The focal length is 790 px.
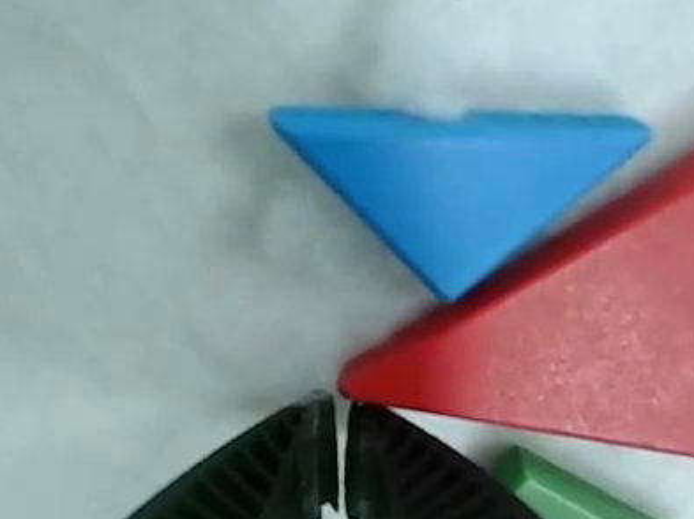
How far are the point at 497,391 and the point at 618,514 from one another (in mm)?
32

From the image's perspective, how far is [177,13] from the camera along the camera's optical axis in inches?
4.15

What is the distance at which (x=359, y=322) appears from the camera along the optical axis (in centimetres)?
11.8

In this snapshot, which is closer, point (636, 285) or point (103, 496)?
point (636, 285)

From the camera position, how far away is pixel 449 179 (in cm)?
10.1

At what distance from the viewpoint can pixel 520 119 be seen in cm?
10.4

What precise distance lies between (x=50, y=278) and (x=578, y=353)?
7.6 cm

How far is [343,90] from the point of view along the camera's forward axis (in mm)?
108

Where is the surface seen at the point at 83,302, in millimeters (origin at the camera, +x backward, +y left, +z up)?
(-118, 38, -6)

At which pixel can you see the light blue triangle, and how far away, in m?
[458,173], 0.101 m

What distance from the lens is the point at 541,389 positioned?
112 millimetres

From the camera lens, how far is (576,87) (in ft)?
0.352

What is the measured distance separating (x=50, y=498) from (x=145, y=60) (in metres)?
0.071

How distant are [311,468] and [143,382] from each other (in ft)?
0.097

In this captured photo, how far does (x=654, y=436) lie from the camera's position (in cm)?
11.4

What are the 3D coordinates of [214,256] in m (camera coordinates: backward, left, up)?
(-0.115, 0.019, 0.000)

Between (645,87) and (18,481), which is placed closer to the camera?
(645,87)

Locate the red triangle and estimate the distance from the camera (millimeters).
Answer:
(684,323), 109 millimeters
